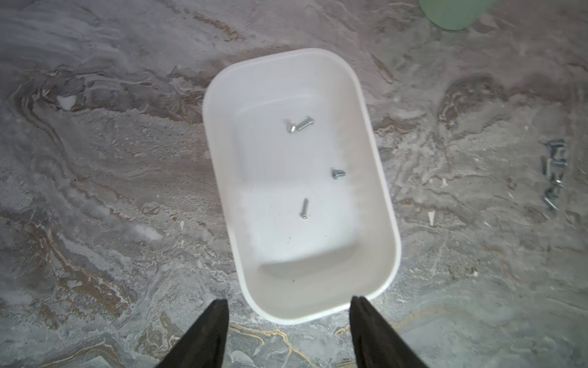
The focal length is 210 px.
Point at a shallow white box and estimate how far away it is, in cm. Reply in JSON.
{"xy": [315, 261], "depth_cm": 25.5}
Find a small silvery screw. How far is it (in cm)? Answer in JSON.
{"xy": [335, 173], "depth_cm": 25.8}
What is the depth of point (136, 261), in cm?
24.1
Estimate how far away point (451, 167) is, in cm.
28.1
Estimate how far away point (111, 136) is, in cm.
24.8
